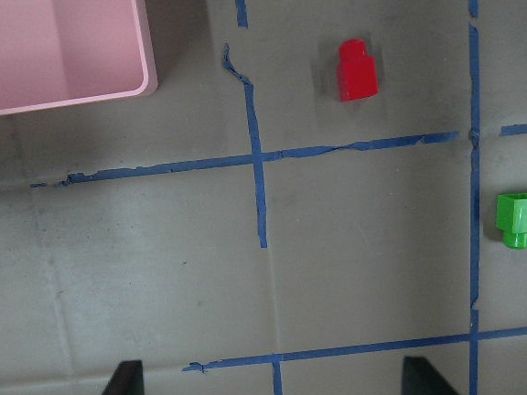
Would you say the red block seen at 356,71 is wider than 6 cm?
no
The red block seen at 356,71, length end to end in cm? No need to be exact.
6 cm
